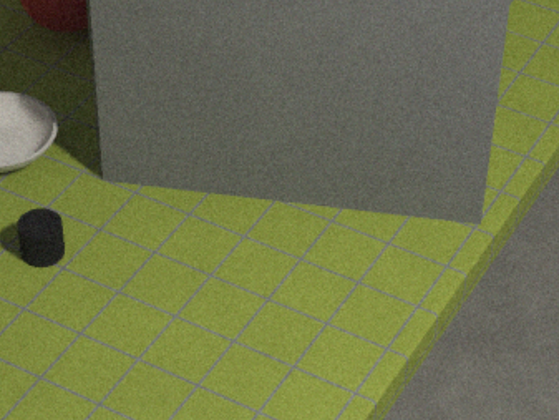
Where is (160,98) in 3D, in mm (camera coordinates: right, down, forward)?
(-76, -71, 1101)

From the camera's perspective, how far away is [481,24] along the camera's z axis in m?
1.02

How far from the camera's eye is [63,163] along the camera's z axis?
116.9 centimetres

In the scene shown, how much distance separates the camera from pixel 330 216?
113.4cm

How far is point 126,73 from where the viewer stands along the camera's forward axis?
109.2 cm

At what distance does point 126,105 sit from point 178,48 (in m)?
0.06

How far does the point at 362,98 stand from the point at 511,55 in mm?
229

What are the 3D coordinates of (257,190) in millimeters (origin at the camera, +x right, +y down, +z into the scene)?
(-14, -13, 1140)

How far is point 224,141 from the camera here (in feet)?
3.67

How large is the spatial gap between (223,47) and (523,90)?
0.886 feet

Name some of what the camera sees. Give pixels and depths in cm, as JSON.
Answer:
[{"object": "cap", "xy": [40, 238], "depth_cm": 107.7}]

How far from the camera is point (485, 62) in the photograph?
41.05 inches

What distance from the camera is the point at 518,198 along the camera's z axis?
1.15 metres

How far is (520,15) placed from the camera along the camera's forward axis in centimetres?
130.3
